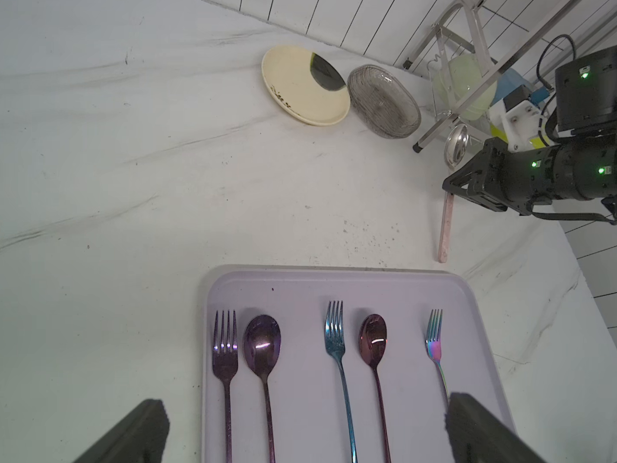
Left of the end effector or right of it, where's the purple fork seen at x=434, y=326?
I'm going with right.

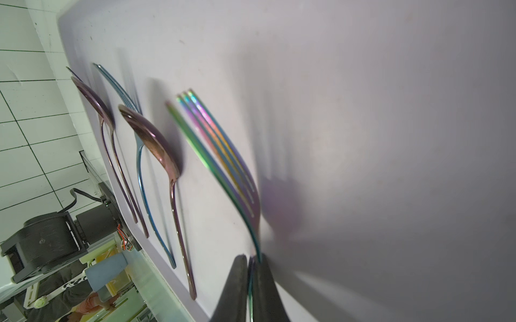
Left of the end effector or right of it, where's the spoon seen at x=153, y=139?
I'm going with left.

